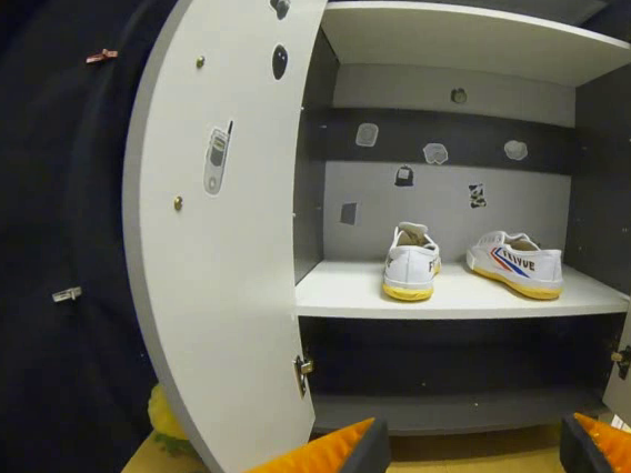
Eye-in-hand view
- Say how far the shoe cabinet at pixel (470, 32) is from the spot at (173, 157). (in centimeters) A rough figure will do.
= 48
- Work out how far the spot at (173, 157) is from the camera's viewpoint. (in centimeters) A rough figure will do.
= 20
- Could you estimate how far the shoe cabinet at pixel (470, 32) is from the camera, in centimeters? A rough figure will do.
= 43
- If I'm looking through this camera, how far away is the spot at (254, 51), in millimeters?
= 259
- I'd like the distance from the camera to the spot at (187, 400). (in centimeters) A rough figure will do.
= 20
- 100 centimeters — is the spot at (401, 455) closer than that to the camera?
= yes
